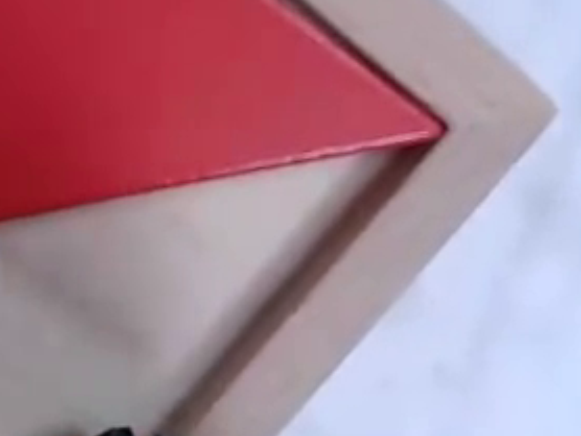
Q: Pixel (279, 405): more than 6 cm from the lens or not? Write 1 for yes and 0 for no.
A: 1
Q: Pixel (241, 215): more than 23 cm from the lens or not? Write 1 for yes and 0 for no.
A: 0
Q: Pixel (327, 243): more than 5 cm from the lens or not? Write 1 for yes and 0 for no.
A: 1
Q: Pixel (101, 21): more than 6 cm from the lens or not? Write 1 for yes and 0 for no.
A: 1
Q: Pixel (274, 142): more than 6 cm from the lens or not? Write 1 for yes and 0 for no.
A: 1
Q: Pixel (88, 101): more than 20 cm from the lens or not? Write 1 for yes and 0 for no.
A: 0
Q: distance from camera to pixel (529, 361)?
A: 13.4 cm
